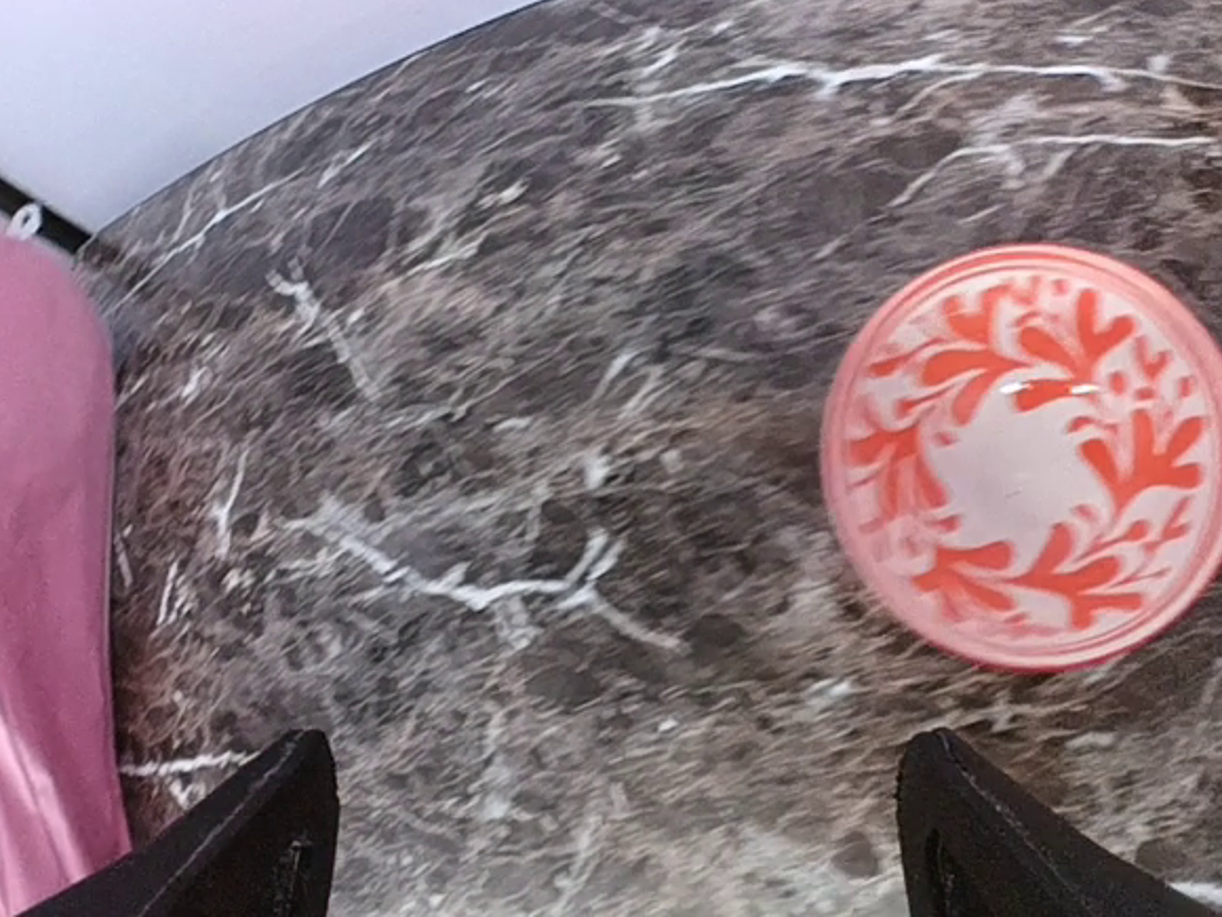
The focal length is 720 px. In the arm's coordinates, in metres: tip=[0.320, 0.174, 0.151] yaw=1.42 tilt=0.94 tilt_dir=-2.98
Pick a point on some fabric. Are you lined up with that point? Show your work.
Fabric: pixel (41, 810)
Where the gripper would land if lowered straight down: (794, 741)
Offset right in the image: about -0.368 m
Offset up in the image: about -0.075 m
Image right, in the arm's axes = (cos(yaw), sin(yaw)) = (cos(1.42), sin(1.42)) = (0.150, 0.989)
Image up, in the arm's axes = (-sin(yaw), cos(yaw)) = (-0.989, 0.150)
Move = offset right * image right + offset up * image up = -0.368 * (0.150, 0.989) + (-0.075) * (-0.989, 0.150) = (0.019, -0.375) m
New position = tip + move = (0.320, 0.174) + (0.019, -0.375) = (0.339, -0.201) m
Distance to move = sqrt(0.019^2 + (-0.375)^2) = 0.375 m
Lined up (within 0.02 m)? 0.375 >= 0.02, so no
